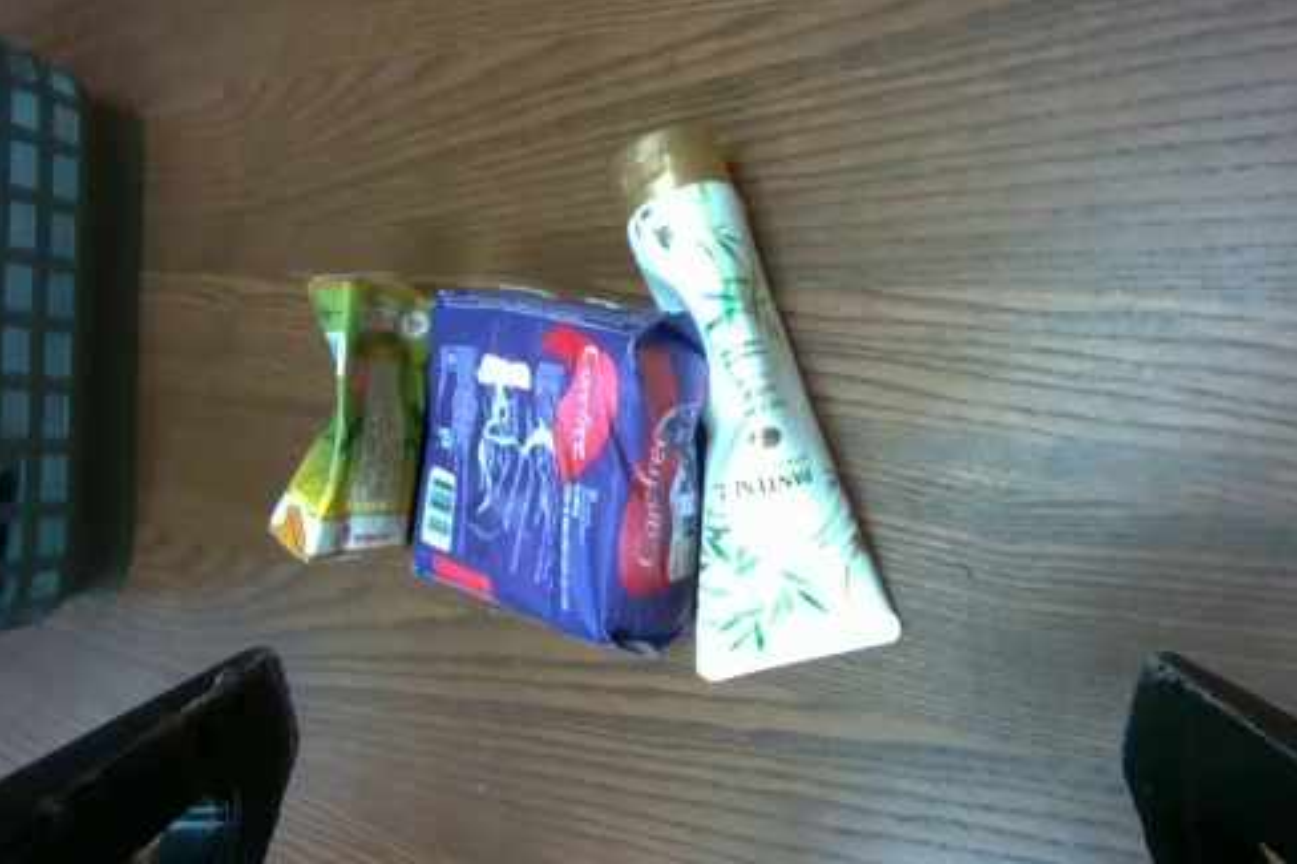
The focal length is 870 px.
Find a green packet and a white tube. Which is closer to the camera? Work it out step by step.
Green packet: pixel (344, 514), depth ~ 39.7 cm
White tube: pixel (793, 588), depth ~ 31.3 cm
Comparison: 31.3 < 39.7
Closer: white tube
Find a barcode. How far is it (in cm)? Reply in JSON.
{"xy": [442, 487], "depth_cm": 35.6}
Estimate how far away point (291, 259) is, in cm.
49.8
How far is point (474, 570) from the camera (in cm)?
34.8
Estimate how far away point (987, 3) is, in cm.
33.2
